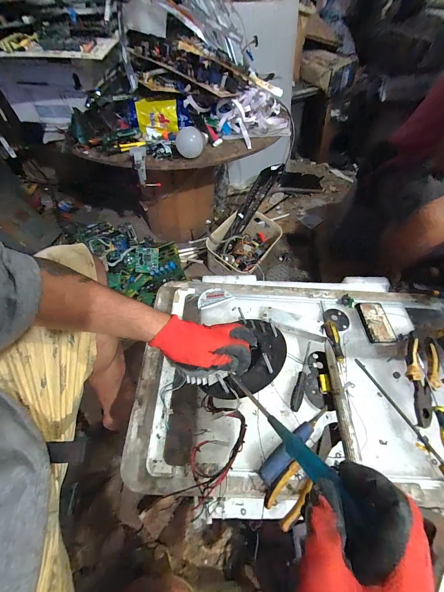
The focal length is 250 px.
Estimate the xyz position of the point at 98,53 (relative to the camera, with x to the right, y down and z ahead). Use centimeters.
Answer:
(-24.3, -47.8, 47.5)

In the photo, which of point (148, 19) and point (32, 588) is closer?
point (32, 588)

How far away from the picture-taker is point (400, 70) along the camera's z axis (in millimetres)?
1282

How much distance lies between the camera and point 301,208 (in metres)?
1.28

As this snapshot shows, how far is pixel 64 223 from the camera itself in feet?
3.52

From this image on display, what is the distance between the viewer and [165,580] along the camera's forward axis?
0.49 metres

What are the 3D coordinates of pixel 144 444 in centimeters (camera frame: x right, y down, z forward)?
(-13.0, 24.7, 43.5)

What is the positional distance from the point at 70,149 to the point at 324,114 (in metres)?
1.47

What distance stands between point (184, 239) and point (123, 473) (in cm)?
90.1

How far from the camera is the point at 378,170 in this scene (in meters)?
0.83

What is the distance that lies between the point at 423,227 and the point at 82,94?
843 mm

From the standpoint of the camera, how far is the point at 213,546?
23.03 inches

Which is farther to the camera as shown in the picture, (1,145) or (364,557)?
(1,145)

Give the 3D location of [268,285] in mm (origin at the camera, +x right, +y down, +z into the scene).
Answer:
(114, -27, 624)

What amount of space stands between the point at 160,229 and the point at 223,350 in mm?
867

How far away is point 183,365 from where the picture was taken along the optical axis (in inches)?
14.52

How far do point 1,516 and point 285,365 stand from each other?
43.0 centimetres

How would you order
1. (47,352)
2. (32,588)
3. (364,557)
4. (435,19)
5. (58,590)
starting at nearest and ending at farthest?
(364,557)
(32,588)
(58,590)
(47,352)
(435,19)

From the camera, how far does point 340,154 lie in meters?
1.69

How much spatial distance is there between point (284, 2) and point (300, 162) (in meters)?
0.70

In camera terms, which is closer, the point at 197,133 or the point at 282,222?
the point at 197,133

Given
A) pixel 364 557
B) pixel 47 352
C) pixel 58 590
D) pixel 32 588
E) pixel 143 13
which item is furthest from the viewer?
pixel 143 13

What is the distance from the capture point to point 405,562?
0.16 meters
